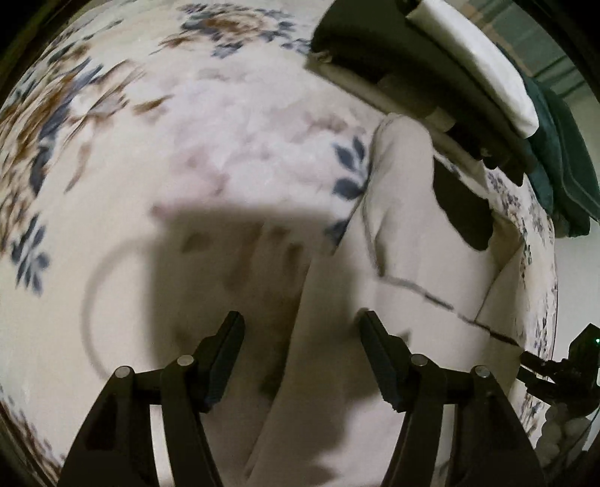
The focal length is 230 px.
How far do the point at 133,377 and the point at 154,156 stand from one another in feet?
0.497

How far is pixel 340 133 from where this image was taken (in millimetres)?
196

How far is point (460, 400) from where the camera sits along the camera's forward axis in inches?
2.37

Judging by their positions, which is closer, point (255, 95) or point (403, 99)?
point (255, 95)

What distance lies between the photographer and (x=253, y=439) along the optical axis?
11.2 centimetres

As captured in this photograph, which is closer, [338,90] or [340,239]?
[340,239]

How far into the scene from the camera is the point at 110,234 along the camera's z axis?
0.388ft

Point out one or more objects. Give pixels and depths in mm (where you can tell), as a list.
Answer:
- small white garment [405, 270]
- floral cloth [188, 131]: 150 mm

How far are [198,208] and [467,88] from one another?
0.946ft

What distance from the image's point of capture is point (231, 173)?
0.507 ft

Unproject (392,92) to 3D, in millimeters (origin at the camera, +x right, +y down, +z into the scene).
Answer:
(107, -192, 211)

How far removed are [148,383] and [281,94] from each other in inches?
9.54

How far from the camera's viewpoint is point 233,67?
0.178m

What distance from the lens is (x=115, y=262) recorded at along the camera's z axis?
11.7 centimetres

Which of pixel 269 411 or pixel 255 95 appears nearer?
pixel 269 411

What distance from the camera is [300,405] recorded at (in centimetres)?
12.0

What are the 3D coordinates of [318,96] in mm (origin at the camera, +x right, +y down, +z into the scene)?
(16, -164, 200)
